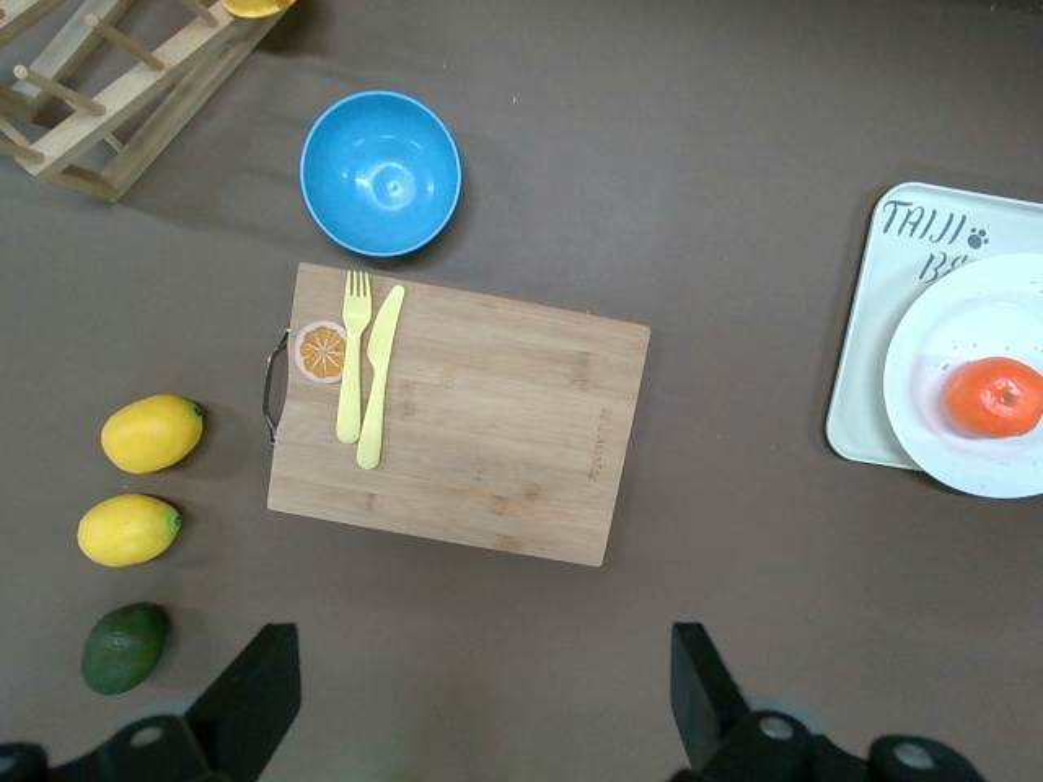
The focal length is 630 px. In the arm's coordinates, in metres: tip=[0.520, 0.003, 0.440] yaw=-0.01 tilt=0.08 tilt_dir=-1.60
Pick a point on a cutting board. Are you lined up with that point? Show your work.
Cutting board: at (512, 395)
Going straight down, the gripper lands at: (516, 388)
Gap right in the image ≈ -0.004 m
Gap up in the image ≈ -0.005 m
Image right, in the arm's axes = (cos(yaw), sin(yaw)) = (cos(-0.01), sin(-0.01)) = (1.000, -0.010)
Image up, in the arm's axes = (-sin(yaw), cos(yaw)) = (0.010, 1.000)
Move = gap right × image right + gap up × image up = -0.004 × (1.000, -0.010) + (-0.005) × (0.010, 1.000) = (-0.004, -0.005) m
New position = tip + move = (0.520, 0.003) + (-0.004, -0.005) = (0.516, -0.002) m
Distance to move = √((-0.004)² + (-0.005)²) = 0.006 m
Lined up (within 0.02 m)? 0.006 < 0.02, so yes
